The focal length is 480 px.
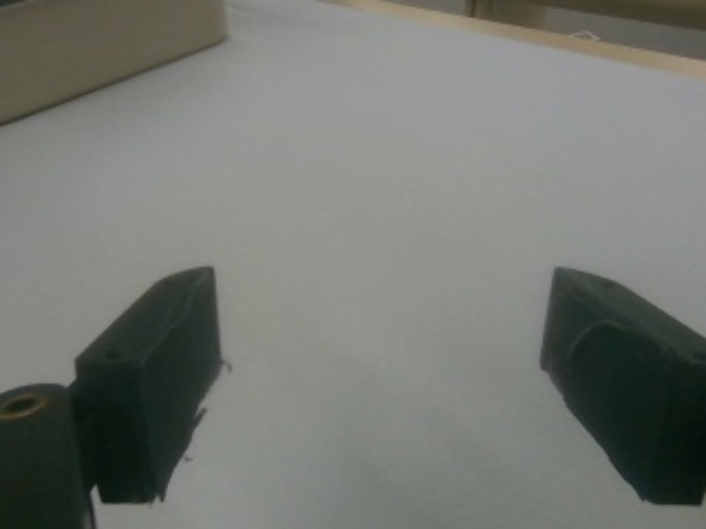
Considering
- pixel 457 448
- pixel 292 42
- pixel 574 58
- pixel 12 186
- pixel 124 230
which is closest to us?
pixel 457 448

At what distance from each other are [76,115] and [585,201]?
362 mm

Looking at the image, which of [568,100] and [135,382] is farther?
[568,100]

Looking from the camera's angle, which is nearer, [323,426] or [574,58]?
[323,426]

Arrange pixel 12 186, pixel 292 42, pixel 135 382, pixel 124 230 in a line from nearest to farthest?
pixel 135 382 → pixel 124 230 → pixel 12 186 → pixel 292 42

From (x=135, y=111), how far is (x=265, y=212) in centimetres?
17.8

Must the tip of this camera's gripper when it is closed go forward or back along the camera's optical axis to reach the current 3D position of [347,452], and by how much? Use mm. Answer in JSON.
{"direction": "forward", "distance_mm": 50}

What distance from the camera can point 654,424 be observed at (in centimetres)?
7.0

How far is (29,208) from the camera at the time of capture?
27.5cm

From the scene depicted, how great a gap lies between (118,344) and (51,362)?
157 millimetres

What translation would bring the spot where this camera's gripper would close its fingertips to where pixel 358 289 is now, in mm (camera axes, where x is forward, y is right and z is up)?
(104, -3, -5)

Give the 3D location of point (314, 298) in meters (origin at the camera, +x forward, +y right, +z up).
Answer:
(0.214, -0.017, -0.015)

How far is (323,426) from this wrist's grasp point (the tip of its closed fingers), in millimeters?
78

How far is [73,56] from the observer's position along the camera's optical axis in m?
0.364

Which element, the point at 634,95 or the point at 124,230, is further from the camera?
the point at 634,95

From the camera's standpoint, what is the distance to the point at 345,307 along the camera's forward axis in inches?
8.27

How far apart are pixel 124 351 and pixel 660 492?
81 millimetres

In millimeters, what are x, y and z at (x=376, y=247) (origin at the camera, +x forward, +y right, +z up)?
(237, 11, 8)

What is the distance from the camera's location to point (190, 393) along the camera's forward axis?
8.2 centimetres

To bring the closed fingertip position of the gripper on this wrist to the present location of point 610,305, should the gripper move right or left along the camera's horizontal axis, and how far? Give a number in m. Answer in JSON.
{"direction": "right", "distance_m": 0.037}

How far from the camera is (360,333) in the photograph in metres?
0.199

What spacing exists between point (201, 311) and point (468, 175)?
0.222 meters

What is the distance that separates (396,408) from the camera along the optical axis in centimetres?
17.4

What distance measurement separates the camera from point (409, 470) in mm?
157

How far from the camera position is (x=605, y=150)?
0.291 meters

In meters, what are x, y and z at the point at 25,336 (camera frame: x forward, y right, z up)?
(0.205, -0.144, -0.032)

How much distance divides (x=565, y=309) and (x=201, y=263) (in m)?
0.185
